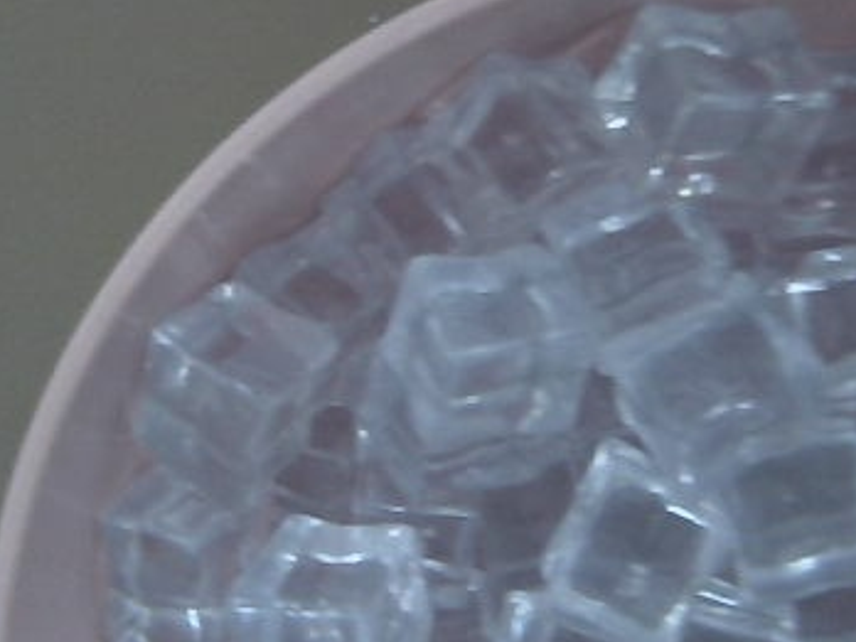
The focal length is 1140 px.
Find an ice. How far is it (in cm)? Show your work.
Position in the image: (234, 365)
Edge pixels: (181, 475), (269, 304)
Size in pixels = sqrt((269 - 181)^2 + (475 - 304)^2) = 192 px
True size ≈ 2.8 cm
Depth = focal length * true size / size in pixels = 1140 * 2.8 / 192 = 16.6 cm
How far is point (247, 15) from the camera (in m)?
0.238
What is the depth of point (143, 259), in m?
0.145
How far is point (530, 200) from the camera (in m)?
0.166
